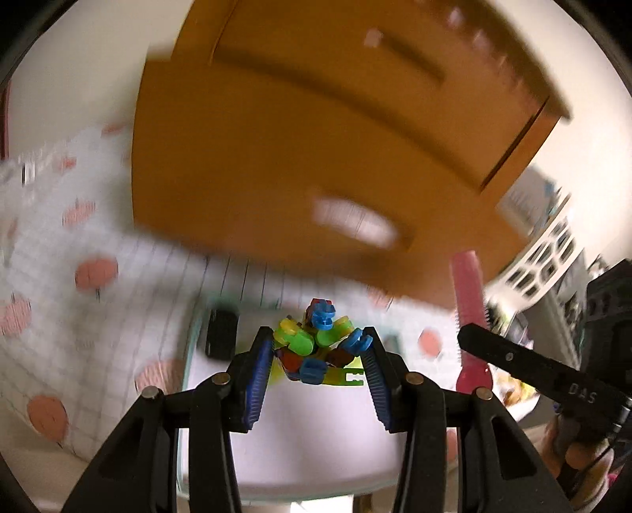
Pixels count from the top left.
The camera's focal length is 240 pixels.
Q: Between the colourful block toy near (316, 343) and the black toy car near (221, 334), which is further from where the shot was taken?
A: the black toy car
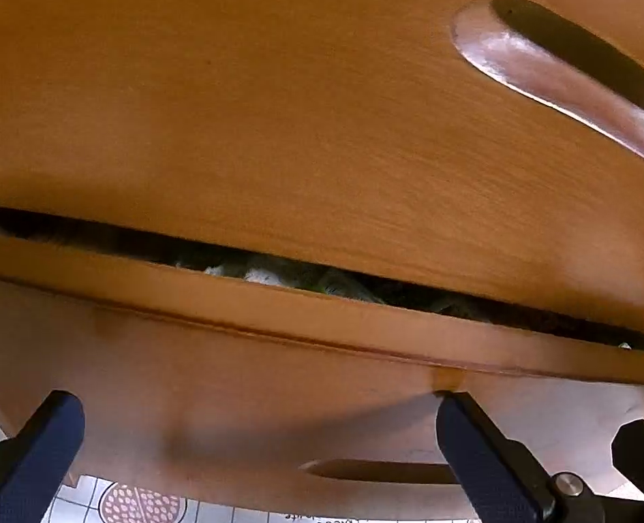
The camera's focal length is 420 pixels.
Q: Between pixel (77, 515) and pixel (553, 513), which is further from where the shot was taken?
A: pixel (77, 515)
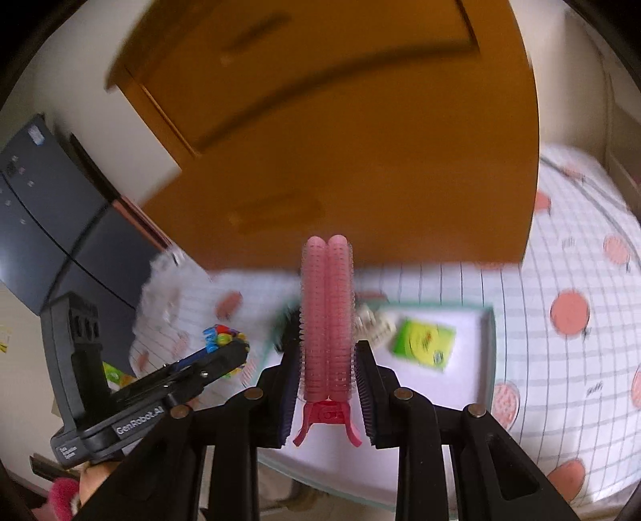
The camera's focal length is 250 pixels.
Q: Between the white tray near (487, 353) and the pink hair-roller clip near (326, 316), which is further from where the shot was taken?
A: the white tray
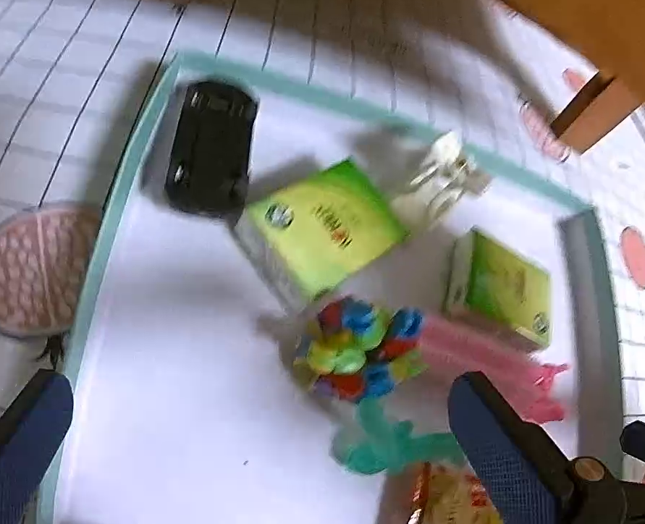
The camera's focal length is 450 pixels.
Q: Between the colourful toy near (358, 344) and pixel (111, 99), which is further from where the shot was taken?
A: pixel (111, 99)
